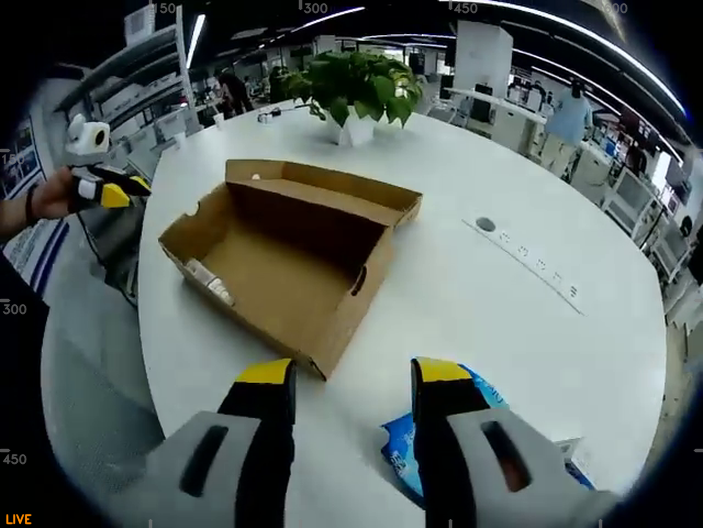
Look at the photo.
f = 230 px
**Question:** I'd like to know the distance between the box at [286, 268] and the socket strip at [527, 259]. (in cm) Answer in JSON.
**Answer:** {"estimate_cm": 39.3}

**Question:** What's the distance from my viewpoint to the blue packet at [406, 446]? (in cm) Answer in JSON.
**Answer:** {"estimate_cm": 13.7}

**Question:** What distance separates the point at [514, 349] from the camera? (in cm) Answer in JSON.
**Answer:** {"estimate_cm": 22.1}

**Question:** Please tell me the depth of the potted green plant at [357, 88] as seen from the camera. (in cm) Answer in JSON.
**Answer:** {"estimate_cm": 45.2}

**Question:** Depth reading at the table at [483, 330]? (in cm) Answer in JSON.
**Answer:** {"estimate_cm": 24.4}

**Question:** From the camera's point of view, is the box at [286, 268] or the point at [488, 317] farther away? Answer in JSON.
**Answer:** {"estimate": "box at [286, 268]"}

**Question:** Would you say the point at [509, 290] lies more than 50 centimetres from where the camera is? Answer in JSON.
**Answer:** {"estimate": false}

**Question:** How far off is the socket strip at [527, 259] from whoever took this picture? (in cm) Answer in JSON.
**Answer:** {"estimate_cm": 31.4}

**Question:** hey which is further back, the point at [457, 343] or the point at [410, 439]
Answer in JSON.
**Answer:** {"estimate": "point at [457, 343]"}

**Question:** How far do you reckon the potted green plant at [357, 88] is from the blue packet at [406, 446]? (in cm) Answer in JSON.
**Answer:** {"estimate_cm": 64.8}

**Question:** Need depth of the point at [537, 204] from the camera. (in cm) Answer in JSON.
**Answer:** {"estimate_cm": 42.3}

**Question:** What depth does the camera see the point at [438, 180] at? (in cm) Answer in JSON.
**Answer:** {"estimate_cm": 47.2}

